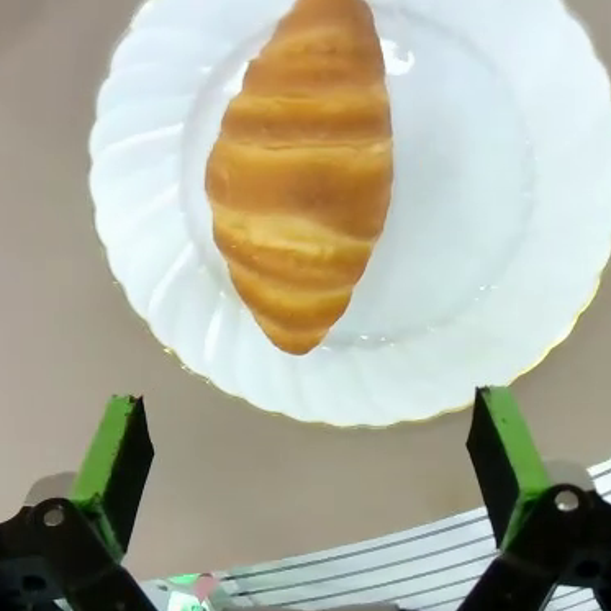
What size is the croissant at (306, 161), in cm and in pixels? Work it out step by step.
Real size ~ 12.5 cm
Edges: (252, 313), (364, 2)
Size in pixels = sqrt((364 - 252)**2 + (313 - 2)**2) = 331 px
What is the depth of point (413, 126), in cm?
22.5
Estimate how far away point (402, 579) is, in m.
0.484
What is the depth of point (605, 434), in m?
0.272
